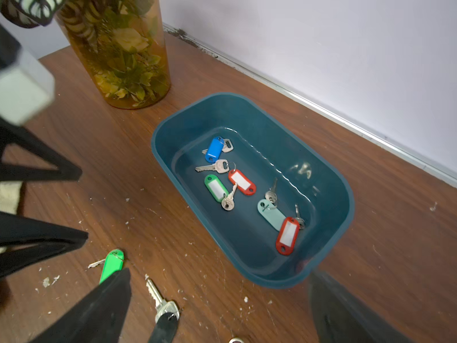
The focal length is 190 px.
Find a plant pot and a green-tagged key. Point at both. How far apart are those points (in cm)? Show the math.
Plant pot: pixel (114, 32), depth ~ 29.0 cm
Green-tagged key: pixel (218, 191), depth ~ 29.5 cm
Offset in the image plane ~ 27.4 cm
Depth offset = 29.5 - 29.0 = 0.5 cm
Total distance = sqrt(offset in the image plane**2 + depth offset**2) = sqrt(27.4**2 + 0.5**2) = 27.4 cm
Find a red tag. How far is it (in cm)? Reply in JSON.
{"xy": [287, 237], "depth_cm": 25.9}
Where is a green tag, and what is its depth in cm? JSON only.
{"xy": [115, 256], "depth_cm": 24.8}
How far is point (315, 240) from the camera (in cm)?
24.9
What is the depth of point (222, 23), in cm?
44.6
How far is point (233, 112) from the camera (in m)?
0.323
